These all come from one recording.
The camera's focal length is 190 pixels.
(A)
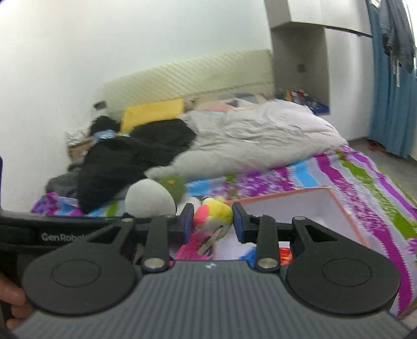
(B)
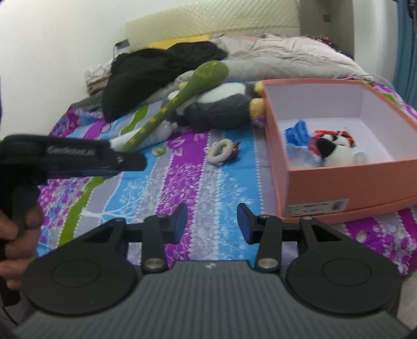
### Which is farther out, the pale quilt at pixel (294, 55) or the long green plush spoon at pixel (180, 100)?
pale quilt

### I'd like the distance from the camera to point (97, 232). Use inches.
2.8

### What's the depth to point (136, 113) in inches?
27.5

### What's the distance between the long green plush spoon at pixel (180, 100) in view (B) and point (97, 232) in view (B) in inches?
17.9

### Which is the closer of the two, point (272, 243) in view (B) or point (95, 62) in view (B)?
point (272, 243) in view (B)

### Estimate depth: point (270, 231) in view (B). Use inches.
3.1

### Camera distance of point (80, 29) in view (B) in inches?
52.8

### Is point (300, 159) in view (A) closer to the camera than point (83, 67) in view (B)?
Yes

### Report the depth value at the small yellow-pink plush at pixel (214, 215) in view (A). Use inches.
5.2

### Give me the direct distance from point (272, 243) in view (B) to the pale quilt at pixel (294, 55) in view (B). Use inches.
41.8

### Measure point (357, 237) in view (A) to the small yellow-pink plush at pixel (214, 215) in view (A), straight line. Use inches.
14.4

